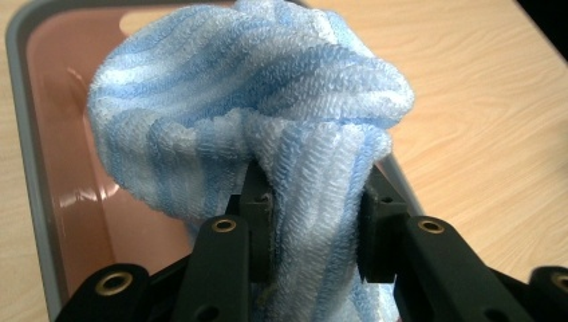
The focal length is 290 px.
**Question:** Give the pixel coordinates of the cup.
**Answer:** I don't see the cup anywhere in the frame.

